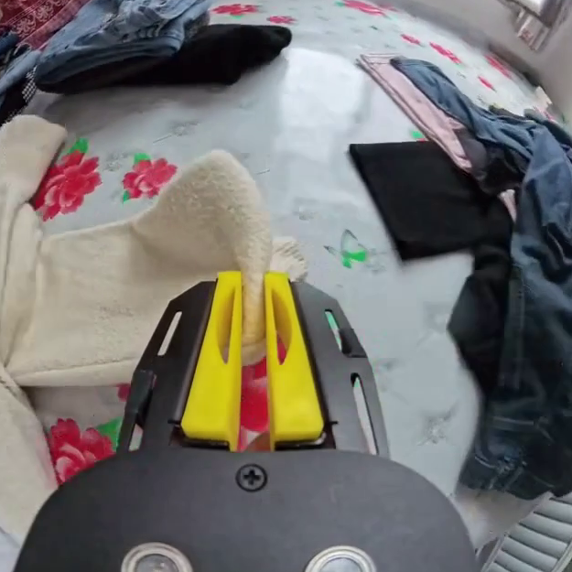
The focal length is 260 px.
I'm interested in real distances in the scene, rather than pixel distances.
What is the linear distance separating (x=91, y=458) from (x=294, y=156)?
1.479 feet

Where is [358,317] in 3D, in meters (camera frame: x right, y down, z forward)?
(0.081, 0.034, 0.284)

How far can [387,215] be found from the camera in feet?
1.05

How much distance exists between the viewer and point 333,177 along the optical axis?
0.33m

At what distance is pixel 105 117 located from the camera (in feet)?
1.06

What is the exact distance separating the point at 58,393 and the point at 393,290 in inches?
15.91

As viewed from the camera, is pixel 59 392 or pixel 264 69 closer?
pixel 59 392

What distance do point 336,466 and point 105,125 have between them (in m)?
0.52

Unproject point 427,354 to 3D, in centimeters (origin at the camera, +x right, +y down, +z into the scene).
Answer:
(17.3, 8.1, 28.5)

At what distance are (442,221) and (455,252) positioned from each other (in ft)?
0.15

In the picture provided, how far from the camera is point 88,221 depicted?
0.27m

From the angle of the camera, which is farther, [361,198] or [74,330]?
[361,198]

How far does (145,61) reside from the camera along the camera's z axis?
0.29 m

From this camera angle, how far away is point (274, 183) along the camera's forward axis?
0.32 m

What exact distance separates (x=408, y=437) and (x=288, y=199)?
0.32m

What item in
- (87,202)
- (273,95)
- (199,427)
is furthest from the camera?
(273,95)

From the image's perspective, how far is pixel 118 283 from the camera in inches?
9.05

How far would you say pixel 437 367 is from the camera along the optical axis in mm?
283

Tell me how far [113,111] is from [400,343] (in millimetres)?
580

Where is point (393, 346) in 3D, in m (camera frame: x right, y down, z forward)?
(0.125, 0.068, 0.281)

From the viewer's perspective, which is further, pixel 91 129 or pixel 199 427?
pixel 91 129

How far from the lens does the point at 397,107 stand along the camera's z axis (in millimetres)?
407

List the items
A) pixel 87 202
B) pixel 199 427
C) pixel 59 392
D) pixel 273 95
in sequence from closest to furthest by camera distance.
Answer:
pixel 199 427
pixel 59 392
pixel 87 202
pixel 273 95
